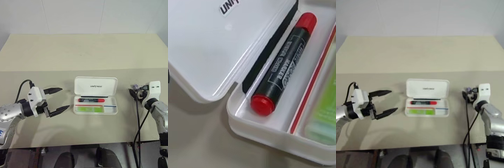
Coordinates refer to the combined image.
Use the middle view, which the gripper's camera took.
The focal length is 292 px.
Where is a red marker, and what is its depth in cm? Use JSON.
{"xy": [284, 64], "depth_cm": 22.8}
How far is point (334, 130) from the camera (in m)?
0.178
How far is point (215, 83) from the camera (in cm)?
20.9
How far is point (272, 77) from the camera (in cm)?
21.6
